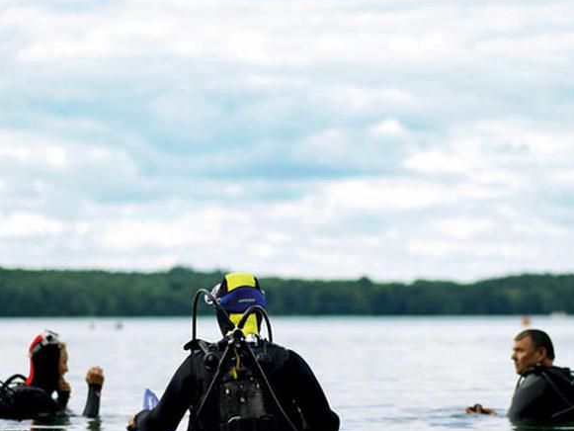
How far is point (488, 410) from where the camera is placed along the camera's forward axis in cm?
2531

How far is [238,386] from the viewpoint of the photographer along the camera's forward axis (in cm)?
1424

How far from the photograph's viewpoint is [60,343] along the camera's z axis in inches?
984

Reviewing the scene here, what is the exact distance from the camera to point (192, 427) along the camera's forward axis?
49.3 feet

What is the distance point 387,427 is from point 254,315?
1012 centimetres

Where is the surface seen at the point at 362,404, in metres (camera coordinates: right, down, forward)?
(1.47, 3.72, 31.30)

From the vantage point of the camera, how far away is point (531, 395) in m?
22.8

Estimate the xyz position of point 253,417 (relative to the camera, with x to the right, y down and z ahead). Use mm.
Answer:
(-306, 1845, 14507)

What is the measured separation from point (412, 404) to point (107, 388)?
35.7 ft

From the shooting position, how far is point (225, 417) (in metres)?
14.6

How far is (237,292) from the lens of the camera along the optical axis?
1488cm

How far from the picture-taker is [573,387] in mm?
23242

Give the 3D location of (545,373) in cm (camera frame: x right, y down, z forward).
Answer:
(367, 224, 2274)

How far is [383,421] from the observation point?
84.7 feet
